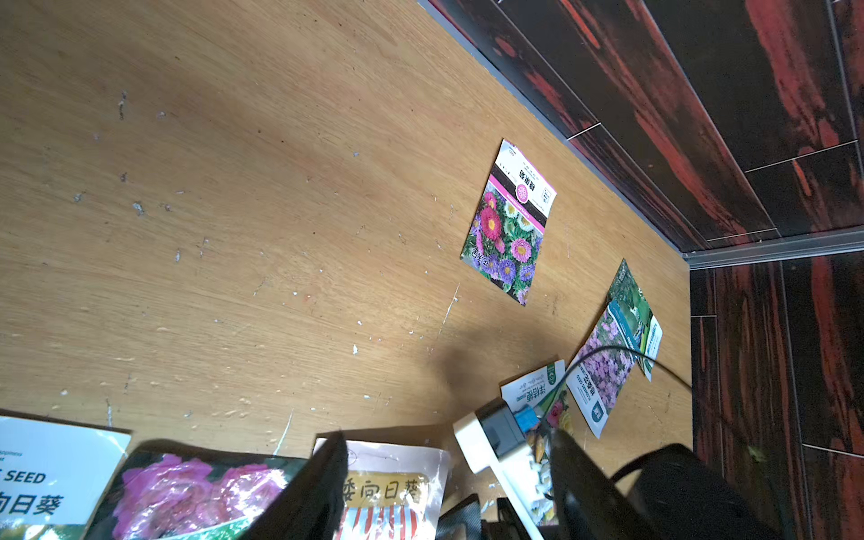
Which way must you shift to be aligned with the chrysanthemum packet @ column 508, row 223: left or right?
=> right
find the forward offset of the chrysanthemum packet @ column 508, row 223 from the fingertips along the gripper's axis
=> 30.7 centimeters
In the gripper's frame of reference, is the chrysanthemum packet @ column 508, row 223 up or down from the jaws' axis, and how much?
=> down: 3.3 centimeters
